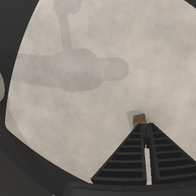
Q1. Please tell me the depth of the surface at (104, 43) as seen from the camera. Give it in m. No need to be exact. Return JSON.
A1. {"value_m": 0.23}

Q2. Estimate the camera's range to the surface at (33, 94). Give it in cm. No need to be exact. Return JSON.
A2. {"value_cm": 30}

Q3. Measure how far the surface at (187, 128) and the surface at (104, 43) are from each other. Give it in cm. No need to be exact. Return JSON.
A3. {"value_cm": 21}

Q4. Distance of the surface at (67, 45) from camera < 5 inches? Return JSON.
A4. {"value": false}

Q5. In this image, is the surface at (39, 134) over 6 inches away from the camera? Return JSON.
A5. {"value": true}

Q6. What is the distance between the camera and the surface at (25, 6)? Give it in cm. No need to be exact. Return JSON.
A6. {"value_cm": 24}

